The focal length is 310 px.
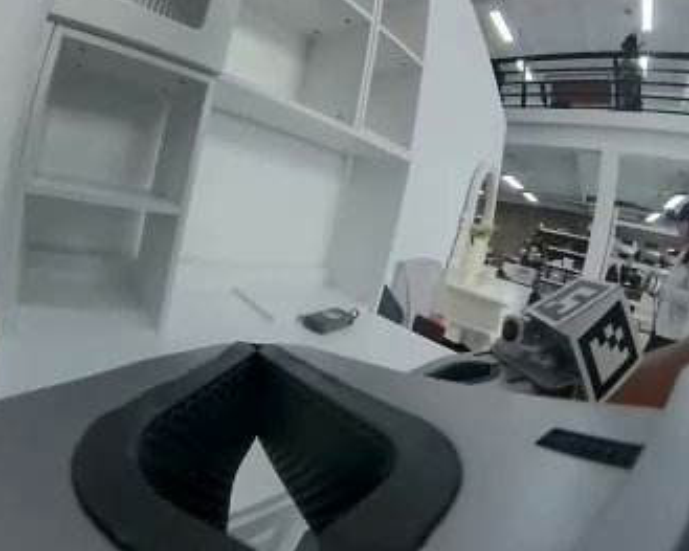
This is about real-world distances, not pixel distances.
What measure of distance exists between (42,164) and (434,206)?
5.747 ft

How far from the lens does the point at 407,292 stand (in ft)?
5.326

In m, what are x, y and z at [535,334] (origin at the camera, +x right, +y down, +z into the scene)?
(0.158, 0.054, 0.267)

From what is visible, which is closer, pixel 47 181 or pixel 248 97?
pixel 47 181

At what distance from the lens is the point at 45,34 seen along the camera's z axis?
0.728 ft

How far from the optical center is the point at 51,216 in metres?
0.485

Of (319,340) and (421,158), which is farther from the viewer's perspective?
(421,158)

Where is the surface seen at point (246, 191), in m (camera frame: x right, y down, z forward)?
(-0.275, -0.233, 0.846)

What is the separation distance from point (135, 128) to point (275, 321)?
1.937ft

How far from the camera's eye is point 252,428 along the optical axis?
0.361 feet

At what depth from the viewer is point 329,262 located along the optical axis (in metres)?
1.207

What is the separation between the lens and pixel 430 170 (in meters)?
1.613

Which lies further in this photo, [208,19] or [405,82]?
[405,82]

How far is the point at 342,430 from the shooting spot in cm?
7.8

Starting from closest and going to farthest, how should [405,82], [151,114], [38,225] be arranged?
[38,225], [151,114], [405,82]

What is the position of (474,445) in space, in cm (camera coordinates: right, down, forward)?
(2.6, 3.4, 6.3)

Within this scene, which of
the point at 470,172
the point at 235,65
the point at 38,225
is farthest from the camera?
the point at 470,172

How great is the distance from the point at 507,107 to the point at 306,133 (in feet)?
14.120

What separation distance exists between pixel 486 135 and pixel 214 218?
217.8 centimetres

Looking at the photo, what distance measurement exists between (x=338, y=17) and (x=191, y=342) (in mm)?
884

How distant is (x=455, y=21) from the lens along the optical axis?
1.503 metres

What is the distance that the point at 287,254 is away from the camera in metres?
1.053

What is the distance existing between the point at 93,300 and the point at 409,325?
140.7 centimetres
